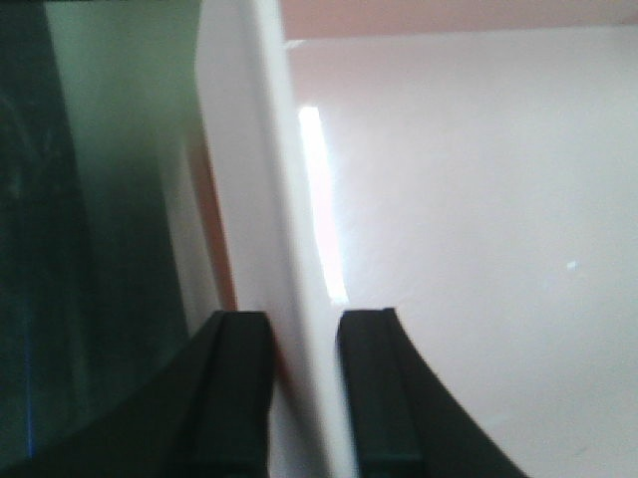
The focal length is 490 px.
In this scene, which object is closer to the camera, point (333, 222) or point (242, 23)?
point (242, 23)

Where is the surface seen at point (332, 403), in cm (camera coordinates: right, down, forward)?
(0.4, 3.2, 8.5)

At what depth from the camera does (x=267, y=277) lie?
0.116m

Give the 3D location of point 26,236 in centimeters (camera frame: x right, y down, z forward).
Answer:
(-10.9, 0.7, 19.2)

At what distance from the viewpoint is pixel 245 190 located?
0.133 meters

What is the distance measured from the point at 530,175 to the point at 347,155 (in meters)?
0.087

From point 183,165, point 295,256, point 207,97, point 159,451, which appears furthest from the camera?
point 183,165

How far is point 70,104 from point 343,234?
0.456 ft

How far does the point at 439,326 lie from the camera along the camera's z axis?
0.666ft

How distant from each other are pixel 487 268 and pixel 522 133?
0.065 metres

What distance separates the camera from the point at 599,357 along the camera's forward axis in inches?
9.05

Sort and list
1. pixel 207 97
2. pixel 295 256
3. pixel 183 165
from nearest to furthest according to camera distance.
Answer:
pixel 295 256 → pixel 207 97 → pixel 183 165

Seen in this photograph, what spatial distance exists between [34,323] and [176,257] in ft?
0.231

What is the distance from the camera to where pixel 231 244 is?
0.552ft

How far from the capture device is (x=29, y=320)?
0.184m

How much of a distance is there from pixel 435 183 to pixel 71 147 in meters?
0.157

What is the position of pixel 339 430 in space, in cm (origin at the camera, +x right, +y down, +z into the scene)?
(0.5, 3.5, 8.1)

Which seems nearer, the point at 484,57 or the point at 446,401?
the point at 446,401

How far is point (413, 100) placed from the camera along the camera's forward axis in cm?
21.1

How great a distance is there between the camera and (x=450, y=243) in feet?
0.693

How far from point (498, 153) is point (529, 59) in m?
0.061

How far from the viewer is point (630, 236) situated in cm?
24.5

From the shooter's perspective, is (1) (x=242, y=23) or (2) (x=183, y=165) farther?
(2) (x=183, y=165)
